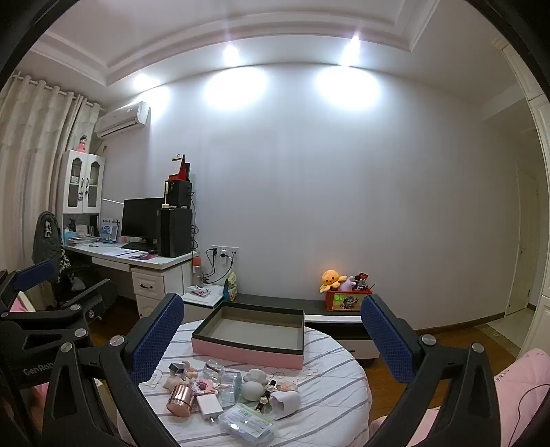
the spot at pixel (169, 265) depth:
128 centimeters.
camera range gap the spot at pixel (438, 230) over the spot at pixel (295, 403):
113 centimeters.
camera distance difference the spot at pixel (390, 241) vs the spot at pixel (218, 394):
117 centimeters.
the spot at pixel (169, 265) → the spot at pixel (228, 77) length:
175 centimeters.
estimated depth of the spot at pixel (293, 282):
161 centimeters.
spatial distance the spot at pixel (218, 394) to the spot at pixel (390, 241):
159 centimeters.
d(the spot at pixel (293, 282), the spot at pixel (438, 230)):
135 centimeters.
